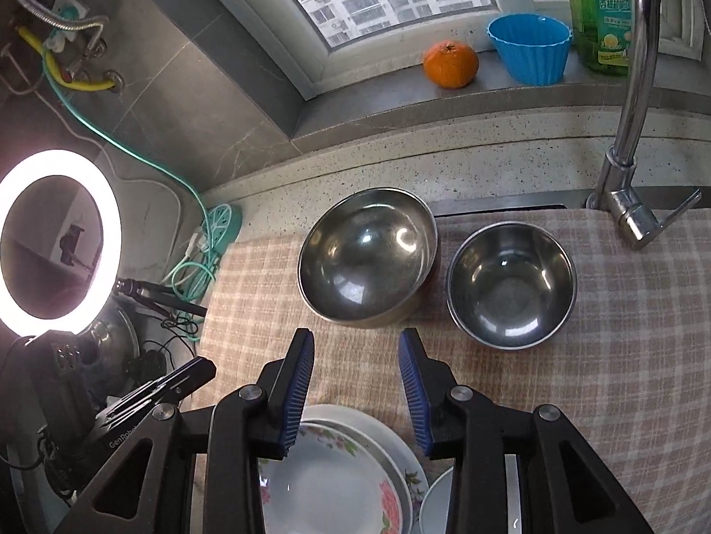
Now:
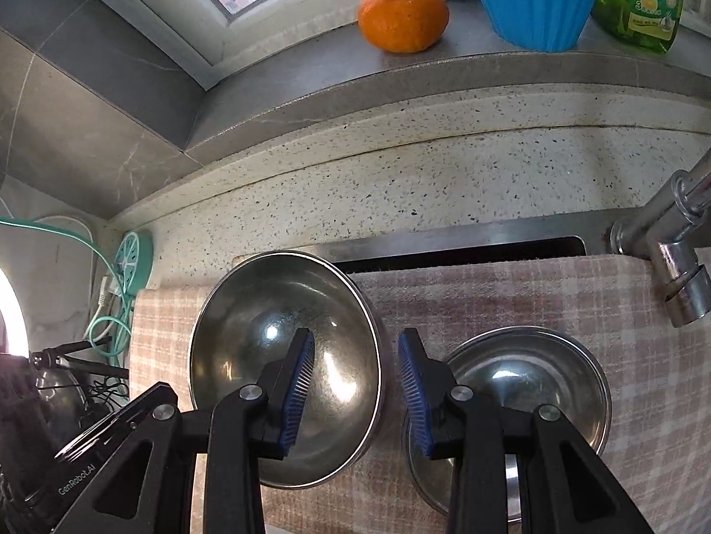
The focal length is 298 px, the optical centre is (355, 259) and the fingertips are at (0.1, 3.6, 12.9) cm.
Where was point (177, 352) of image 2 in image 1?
[265, 283]
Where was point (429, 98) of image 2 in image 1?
[466, 117]
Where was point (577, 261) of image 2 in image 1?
[557, 211]
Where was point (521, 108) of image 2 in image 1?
[526, 124]
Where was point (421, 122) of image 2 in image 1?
[461, 133]
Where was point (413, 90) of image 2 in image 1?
[456, 111]
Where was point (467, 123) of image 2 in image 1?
[491, 135]
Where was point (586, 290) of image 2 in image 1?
[563, 227]
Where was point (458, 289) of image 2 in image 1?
[480, 224]
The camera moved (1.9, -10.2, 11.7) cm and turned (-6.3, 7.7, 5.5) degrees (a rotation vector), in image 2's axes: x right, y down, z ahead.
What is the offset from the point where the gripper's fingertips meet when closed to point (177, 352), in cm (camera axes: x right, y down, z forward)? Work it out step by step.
Match in image 1: (265, 283)
Lens distortion: too large to triangulate
Depth by eye ≈ 28.6 cm
Right of the camera ≈ -20.4 cm
Down from the camera ≈ 10.6 cm
From the fingertips = (right, down, depth) - fingertips = (-20.4, 10.6, 28.6) - (0.1, 3.6, 12.9) = (-20.5, 7.0, 15.7) cm
Would closing now pinch that exact spot? no
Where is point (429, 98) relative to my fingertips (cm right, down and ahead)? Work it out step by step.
Match in image 1: (466, 117)
Lens distortion: too large to triangulate
Depth by eye ≈ 22.8 cm
Right of the camera ≈ 6.5 cm
Down from the camera ≈ -14.1 cm
From the fingertips = (right, down, depth) - fingertips = (6.5, -14.1, 22.8) - (0.1, 3.6, 12.9) = (6.4, -17.7, 9.9) cm
Would closing now pinch that exact spot? no
